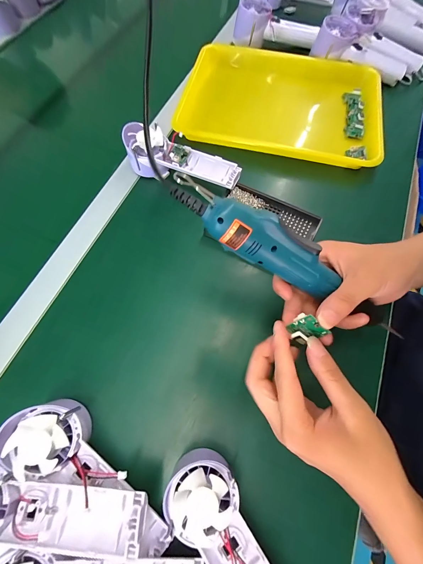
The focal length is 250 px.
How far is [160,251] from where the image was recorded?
37.6 cm

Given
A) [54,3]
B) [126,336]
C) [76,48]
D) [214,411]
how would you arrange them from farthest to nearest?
[76,48] → [54,3] → [126,336] → [214,411]

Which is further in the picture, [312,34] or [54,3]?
[54,3]

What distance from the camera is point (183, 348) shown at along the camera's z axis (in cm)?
36.3

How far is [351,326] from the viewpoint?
24.4 cm

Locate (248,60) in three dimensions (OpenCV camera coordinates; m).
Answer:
(0.070, -0.421, 0.481)

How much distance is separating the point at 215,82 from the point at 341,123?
273 millimetres

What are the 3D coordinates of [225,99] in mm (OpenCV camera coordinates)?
(31, -407, 566)

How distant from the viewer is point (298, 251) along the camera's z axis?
0.220 m

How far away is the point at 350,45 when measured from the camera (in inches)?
18.17

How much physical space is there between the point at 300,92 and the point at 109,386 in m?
0.632

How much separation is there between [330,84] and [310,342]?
0.533 meters

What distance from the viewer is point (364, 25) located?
46.4 cm

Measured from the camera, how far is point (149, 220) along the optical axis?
364 mm

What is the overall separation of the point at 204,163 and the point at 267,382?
30.7 centimetres

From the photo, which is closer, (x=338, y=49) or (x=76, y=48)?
(x=338, y=49)

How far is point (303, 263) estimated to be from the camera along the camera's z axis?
22.4 cm

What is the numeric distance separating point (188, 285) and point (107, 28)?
0.869 metres

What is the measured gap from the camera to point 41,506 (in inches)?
8.52

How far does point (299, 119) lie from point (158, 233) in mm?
448

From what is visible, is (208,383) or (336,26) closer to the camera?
(208,383)

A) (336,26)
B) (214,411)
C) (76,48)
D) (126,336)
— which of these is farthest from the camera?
(76,48)

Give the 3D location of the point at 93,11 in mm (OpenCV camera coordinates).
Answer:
(-315, -722, 675)
